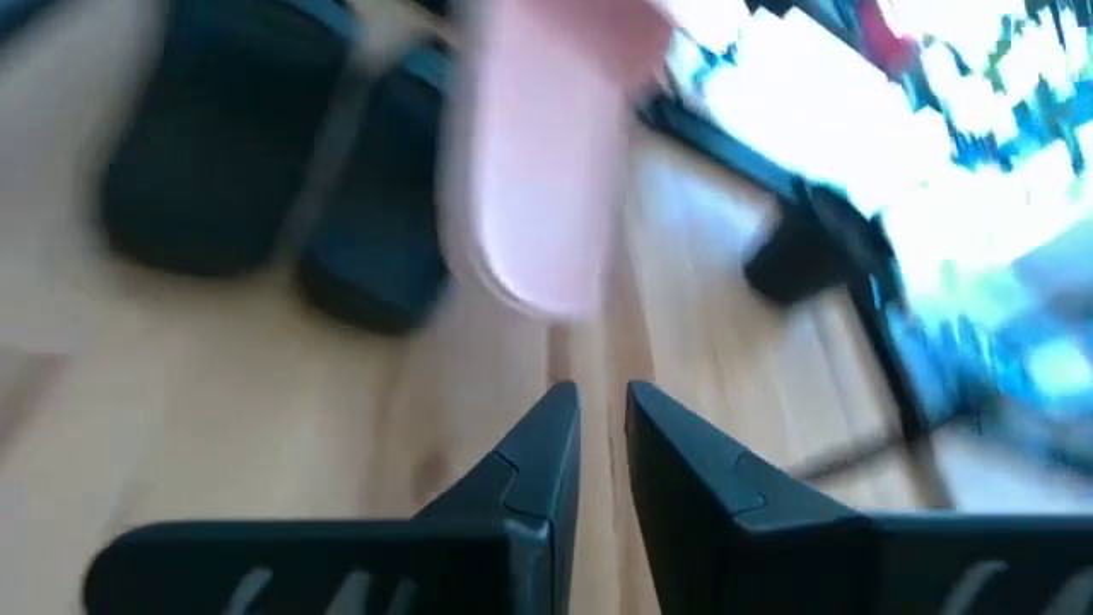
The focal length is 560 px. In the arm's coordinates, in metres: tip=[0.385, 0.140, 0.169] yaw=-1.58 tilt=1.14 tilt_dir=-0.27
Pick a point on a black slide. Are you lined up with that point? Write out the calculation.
Black slide: at (207, 164)
Where the gripper would land if it went straight down: (370, 599)
Error right in the image ≈ -0.129 m
Error up in the image ≈ 0.180 m
Image right, in the arm's axes = (cos(yaw), sin(yaw)) = (cos(-1.58), sin(-1.58)) = (-0.009, -1.000)
Image up, in the arm's axes = (-sin(yaw), cos(yaw)) = (1.000, -0.009)
Move = error right × image right + error up × image up = -0.129 × (-0.009, -1.000) + 0.180 × (1.000, -0.009) = (0.181, 0.127) m
Target = tip + move = (0.385, 0.140) + (0.181, 0.127) = (0.566, 0.267) m
Length of the move = √(0.181² + 0.127²) = 0.221 m
Lined up (within 0.02 m)? 0.221 ≥ 0.02, so no
